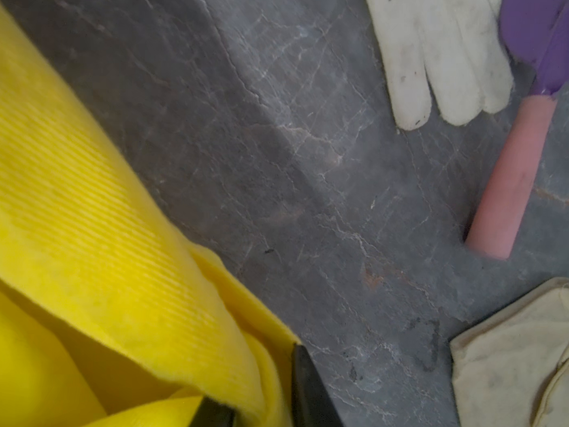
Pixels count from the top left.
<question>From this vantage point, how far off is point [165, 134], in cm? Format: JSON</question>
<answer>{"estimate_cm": 13.8}</answer>
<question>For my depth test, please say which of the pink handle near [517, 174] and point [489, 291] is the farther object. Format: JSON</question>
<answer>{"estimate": "point [489, 291]"}</answer>
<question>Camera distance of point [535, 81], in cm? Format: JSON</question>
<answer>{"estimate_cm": 19.1}</answer>
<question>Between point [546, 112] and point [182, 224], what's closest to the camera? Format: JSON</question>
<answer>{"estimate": "point [182, 224]"}</answer>
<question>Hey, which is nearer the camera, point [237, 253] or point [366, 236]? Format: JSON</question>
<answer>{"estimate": "point [237, 253]"}</answer>
